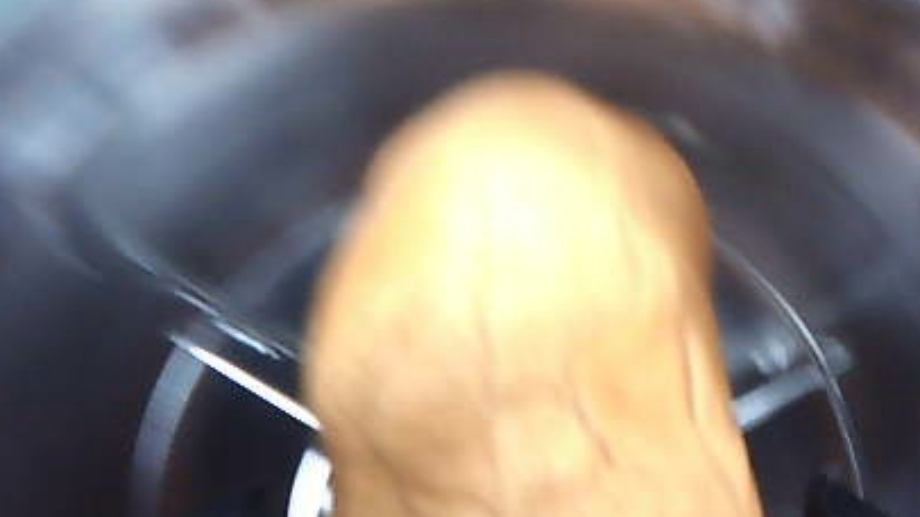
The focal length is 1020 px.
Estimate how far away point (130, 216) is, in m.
0.129
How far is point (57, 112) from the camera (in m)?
0.118
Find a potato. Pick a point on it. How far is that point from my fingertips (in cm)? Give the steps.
Where the fingertips would meet: at (545, 516), depth ≈ 12.3 cm
Potato: at (533, 411), depth ≈ 9.4 cm
Forward = object depth − fingertip depth = 9.4 − 12.3 = -2.9 cm
Right of the fingertips ≈ -0.1 cm
Down from the fingertips ≈ -1.7 cm
Straight-line distance = √(forward² + right² + down²) = √((-2.9)² + (-0.1)² + (-1.7)²) = 3.4 cm
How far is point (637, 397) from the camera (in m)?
0.097
